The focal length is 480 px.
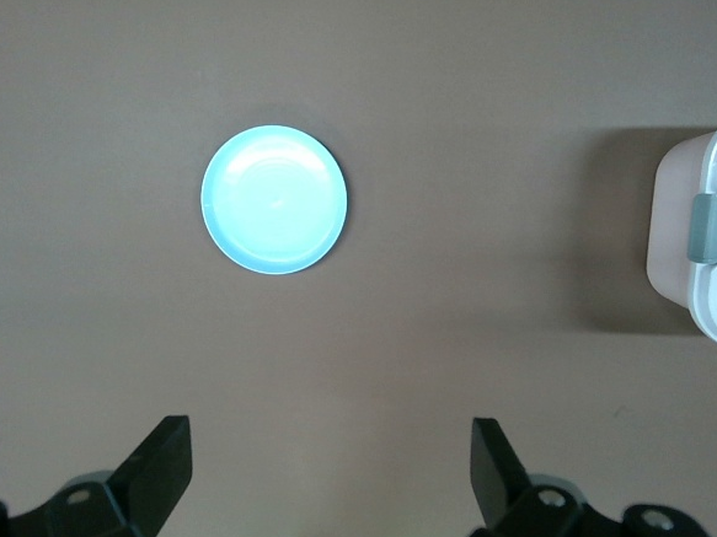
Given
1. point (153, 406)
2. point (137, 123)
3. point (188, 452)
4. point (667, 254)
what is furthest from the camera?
point (153, 406)

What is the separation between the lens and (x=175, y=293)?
2.103 feet

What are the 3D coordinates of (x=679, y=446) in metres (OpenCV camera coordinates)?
(0.429, 0.238, 0.631)

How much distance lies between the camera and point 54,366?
669 mm

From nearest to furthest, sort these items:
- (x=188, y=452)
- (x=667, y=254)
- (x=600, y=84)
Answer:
(x=188, y=452) < (x=667, y=254) < (x=600, y=84)

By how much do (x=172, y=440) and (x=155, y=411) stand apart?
60.2cm

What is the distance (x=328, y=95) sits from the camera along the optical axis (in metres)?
0.59

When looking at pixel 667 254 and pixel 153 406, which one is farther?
pixel 153 406

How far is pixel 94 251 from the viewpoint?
63.9 cm

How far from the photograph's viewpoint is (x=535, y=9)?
0.56 m

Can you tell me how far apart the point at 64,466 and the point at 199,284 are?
1.147 ft

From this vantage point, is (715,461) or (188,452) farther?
(715,461)

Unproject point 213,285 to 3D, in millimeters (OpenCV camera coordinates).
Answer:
(-193, 23, 636)

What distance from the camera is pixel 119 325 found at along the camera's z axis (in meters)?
0.65

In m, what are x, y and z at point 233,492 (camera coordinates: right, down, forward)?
(-0.180, 0.321, 0.684)

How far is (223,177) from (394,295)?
0.27 metres

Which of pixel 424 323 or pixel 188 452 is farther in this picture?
pixel 424 323

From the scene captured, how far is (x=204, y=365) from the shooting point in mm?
655

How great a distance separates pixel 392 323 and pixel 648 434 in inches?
14.70

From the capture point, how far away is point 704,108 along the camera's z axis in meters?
0.56

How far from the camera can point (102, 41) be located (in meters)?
0.59

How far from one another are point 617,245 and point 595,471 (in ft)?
1.02

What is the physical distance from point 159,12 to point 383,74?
0.29m
